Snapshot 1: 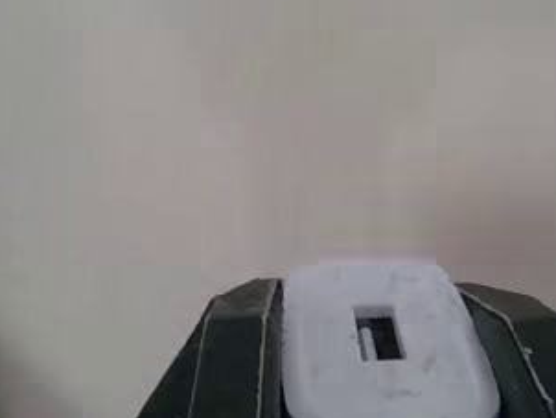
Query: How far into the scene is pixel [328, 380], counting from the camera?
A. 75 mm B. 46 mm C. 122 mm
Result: A
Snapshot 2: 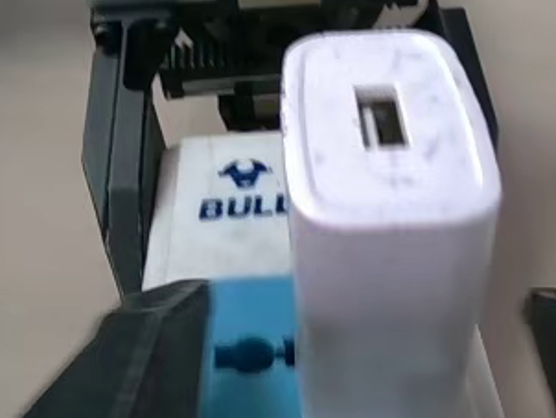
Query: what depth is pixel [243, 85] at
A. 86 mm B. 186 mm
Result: B
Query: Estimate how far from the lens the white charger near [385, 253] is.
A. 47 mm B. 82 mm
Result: B
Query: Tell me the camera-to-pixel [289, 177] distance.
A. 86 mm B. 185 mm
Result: A
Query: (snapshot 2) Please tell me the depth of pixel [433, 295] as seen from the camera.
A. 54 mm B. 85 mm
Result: B
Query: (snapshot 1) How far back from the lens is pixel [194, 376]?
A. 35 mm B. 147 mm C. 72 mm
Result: C
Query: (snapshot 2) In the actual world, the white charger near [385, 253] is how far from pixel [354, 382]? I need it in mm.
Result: 23 mm
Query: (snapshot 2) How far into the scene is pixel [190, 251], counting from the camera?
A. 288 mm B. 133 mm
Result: B
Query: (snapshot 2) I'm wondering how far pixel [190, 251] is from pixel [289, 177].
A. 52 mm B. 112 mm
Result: A
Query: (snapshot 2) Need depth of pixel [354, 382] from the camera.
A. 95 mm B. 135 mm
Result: A
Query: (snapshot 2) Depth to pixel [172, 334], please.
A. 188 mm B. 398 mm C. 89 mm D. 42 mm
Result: C
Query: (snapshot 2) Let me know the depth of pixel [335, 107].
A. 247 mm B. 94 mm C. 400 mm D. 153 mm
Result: B
